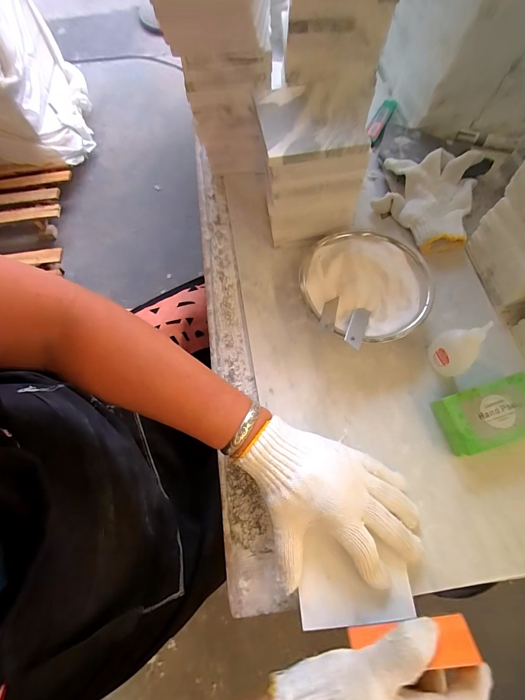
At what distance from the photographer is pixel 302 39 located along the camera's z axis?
31.2 centimetres

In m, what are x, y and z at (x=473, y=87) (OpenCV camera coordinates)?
(0.309, -0.384, 0.457)

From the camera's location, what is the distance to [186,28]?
1.029 ft

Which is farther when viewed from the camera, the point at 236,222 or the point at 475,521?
the point at 236,222

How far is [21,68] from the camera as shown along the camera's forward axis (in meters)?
1.22

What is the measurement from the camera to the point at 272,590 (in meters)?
0.31

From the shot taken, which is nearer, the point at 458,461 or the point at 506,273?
the point at 458,461

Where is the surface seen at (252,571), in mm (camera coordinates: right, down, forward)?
(-10, 221, 312)

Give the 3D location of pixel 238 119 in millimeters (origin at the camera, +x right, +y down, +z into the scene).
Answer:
(-31, -297, 403)

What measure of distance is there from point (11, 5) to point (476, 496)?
211.8cm

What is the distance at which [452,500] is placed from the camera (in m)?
0.31

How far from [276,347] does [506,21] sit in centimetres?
49.4

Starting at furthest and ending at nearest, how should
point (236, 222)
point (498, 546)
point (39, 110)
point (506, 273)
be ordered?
point (39, 110) > point (236, 222) > point (506, 273) > point (498, 546)

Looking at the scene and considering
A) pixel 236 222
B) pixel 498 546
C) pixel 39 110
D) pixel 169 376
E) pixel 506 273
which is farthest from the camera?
pixel 39 110

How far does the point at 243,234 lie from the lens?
0.45 m

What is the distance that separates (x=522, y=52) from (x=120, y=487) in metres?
0.75

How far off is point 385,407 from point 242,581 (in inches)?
9.06

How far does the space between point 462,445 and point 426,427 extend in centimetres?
3.6

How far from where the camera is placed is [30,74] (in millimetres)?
1372

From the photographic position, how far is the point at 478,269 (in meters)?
0.40

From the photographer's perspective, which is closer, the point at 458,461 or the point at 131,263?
the point at 458,461

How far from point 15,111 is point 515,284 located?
6.000 ft

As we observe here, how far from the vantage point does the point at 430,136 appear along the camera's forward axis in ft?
1.67
